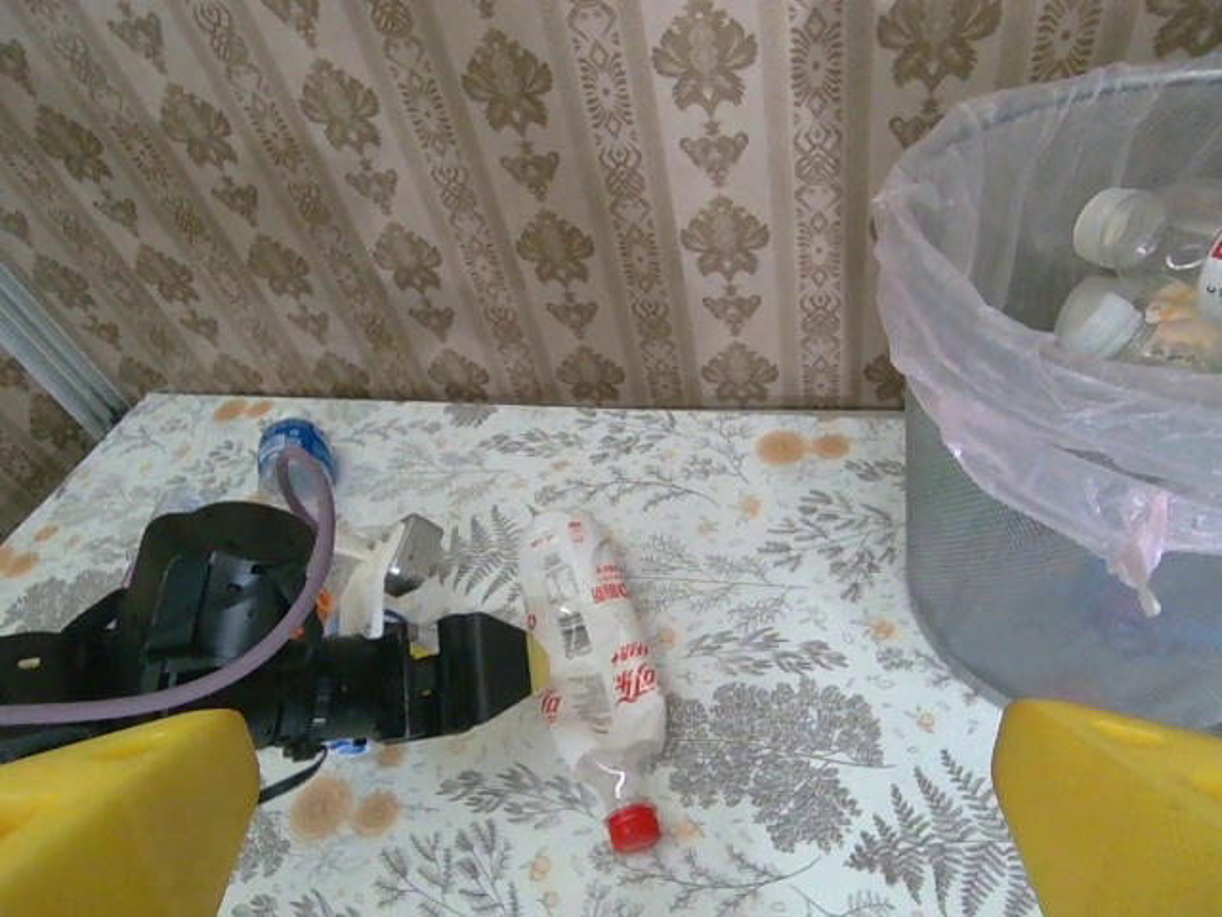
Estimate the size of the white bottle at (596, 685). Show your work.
Actual size ≈ 23.2 cm
Endpoints: (547, 512), (643, 848)
Size in pixels = √((643 - 547)² + (848 - 512)²) = 349 px
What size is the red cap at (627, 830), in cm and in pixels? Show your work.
Actual size ≈ 2.8 cm
Endpoints: (610, 835), (658, 823)
Size in pixels = √((658 - 610)² + (835 - 823)²) = 49 px
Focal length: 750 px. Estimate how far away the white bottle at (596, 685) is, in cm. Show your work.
Depth = focal length · actual size / size in pixels = 750 · 23.2 / 349 = 49.9 cm
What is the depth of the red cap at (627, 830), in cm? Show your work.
Depth = focal length · actual size / size in pixels = 750 · 2.8 / 49 = 42.9 cm
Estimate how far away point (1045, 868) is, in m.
0.085
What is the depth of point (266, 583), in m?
0.331
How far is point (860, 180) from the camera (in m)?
0.521
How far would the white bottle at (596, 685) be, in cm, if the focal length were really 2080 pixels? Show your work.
Depth = focal length · actual size / size in pixels = 2080 · 23.2 / 349 = 138.3 cm
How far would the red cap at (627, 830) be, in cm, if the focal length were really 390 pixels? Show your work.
Depth = focal length · actual size / size in pixels = 390 · 2.8 / 49 = 22.3 cm
